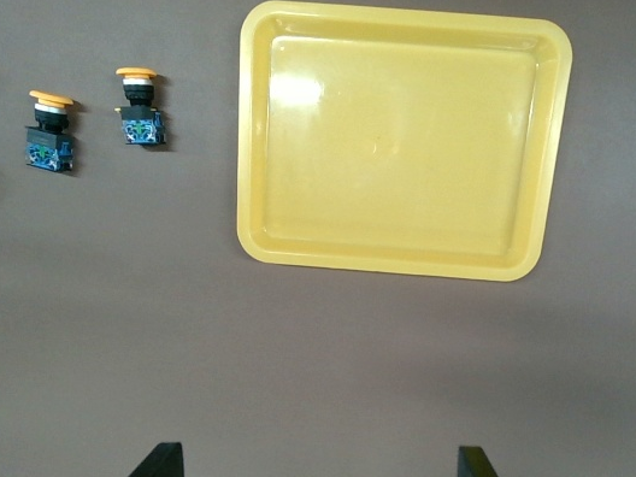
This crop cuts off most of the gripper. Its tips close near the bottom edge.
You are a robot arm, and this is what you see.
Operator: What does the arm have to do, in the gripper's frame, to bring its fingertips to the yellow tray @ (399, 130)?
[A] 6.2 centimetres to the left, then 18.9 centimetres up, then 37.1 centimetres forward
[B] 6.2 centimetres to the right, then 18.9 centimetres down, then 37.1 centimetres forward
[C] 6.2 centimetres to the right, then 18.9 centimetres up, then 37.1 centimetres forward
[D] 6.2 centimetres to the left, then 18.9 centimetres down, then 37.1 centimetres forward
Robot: [C] 6.2 centimetres to the right, then 18.9 centimetres up, then 37.1 centimetres forward
